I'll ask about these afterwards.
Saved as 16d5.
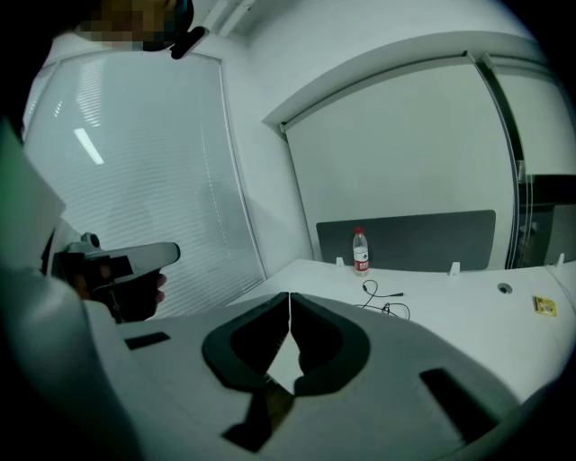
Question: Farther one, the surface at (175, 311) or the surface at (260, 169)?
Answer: the surface at (260, 169)

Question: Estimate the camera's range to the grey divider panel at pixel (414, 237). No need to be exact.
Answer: about 39cm

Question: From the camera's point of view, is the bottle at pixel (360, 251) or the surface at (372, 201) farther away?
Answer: the surface at (372, 201)

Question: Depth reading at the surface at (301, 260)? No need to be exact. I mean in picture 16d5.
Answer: about 84cm

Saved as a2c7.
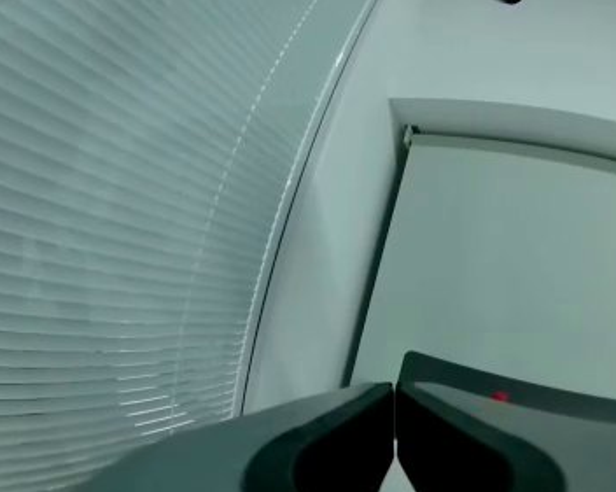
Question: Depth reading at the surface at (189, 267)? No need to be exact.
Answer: about 42cm

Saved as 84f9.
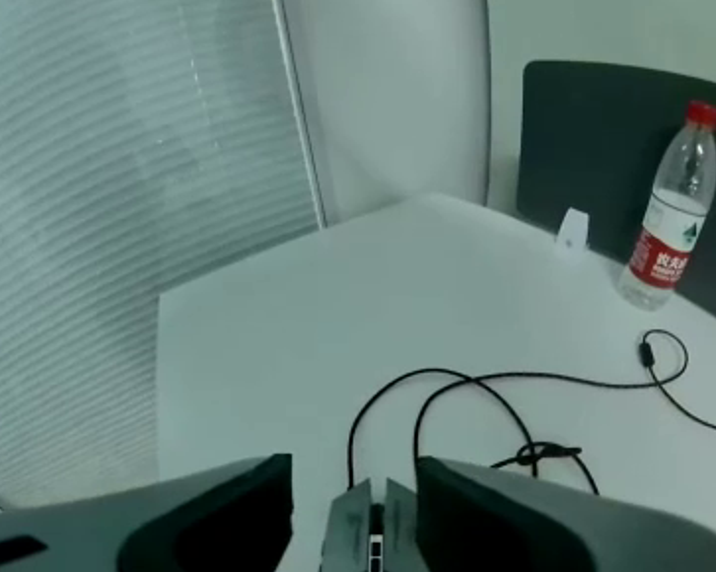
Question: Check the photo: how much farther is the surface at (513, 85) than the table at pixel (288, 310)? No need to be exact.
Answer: about 13cm

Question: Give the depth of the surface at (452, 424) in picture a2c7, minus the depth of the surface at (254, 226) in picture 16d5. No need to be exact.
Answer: -65cm

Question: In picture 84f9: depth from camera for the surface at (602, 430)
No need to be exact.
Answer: about 17cm

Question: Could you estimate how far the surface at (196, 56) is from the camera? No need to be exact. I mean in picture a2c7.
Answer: about 35cm

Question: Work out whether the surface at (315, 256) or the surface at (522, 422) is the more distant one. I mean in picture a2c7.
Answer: the surface at (315, 256)

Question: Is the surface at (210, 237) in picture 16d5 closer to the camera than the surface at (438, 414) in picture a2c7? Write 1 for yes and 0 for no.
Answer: 0

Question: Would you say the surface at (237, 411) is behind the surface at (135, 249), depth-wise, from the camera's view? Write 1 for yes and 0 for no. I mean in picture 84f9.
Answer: 0

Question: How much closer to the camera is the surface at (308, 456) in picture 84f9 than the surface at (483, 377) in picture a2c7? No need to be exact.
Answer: 24cm

